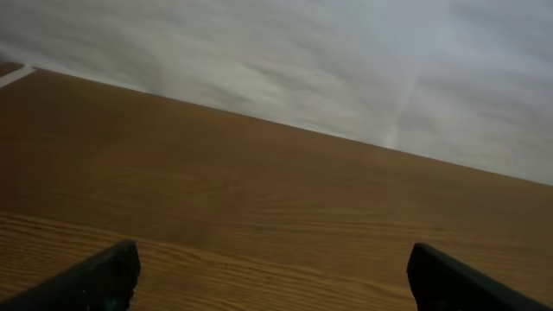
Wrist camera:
Between the pale wall near (328, 60) and the spot at (187, 167), the one lying at greater depth is the pale wall near (328, 60).
The range from the camera to the spot at (456, 47) is 22 in.
Looking through the camera, the spot at (120, 174) is about 15 in away.
The camera sees the spot at (391, 295) at a depth of 12 in.
Of the spot at (58, 97) and the spot at (185, 238), nearest the camera position is the spot at (185, 238).
